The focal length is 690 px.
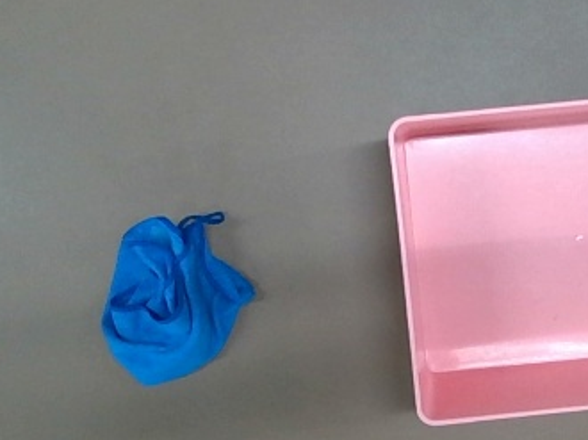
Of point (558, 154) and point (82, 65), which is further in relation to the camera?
point (82, 65)

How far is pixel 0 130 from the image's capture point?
26.21 inches

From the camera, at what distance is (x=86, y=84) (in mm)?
649

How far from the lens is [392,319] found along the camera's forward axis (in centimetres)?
62.1

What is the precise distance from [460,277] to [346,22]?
0.801 feet

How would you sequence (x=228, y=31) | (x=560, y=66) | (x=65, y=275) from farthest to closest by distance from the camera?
(x=65, y=275) > (x=228, y=31) > (x=560, y=66)

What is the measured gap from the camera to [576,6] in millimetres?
569

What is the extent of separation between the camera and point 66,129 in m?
0.66

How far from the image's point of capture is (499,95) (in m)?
0.59

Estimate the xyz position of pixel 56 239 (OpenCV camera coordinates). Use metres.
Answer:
(-0.213, 0.019, 0.669)

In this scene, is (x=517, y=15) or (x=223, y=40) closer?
(x=517, y=15)

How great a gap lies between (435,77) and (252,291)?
9.83 inches

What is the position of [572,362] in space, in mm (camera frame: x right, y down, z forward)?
(253, 130, 593)

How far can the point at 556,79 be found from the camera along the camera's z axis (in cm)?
57.6

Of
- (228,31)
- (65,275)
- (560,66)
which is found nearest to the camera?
(560,66)

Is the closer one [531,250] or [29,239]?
[531,250]

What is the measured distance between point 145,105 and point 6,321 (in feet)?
0.79

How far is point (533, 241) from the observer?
59.2 centimetres

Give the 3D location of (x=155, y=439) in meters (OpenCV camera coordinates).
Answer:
(-0.129, 0.209, 0.672)

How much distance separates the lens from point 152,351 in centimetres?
63.2

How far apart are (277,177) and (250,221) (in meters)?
0.05

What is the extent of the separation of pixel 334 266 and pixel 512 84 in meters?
0.23

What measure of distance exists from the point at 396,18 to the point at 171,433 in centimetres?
43.4
